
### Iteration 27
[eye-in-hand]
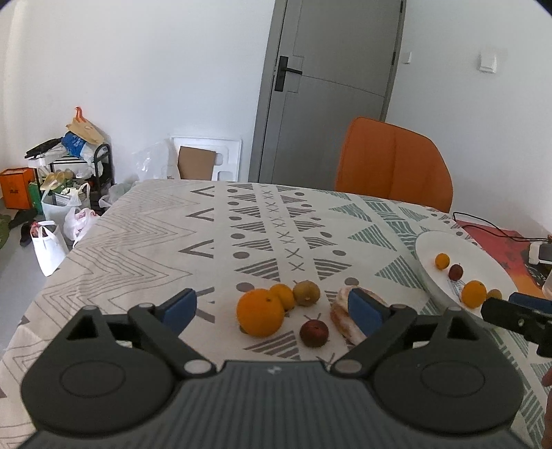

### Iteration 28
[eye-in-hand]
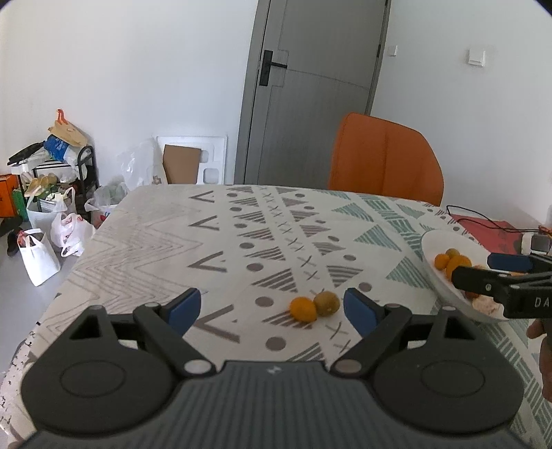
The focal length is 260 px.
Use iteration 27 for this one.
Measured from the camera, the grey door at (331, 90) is 1442 mm away.
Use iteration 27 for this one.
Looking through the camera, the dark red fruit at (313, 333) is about 204 mm away.
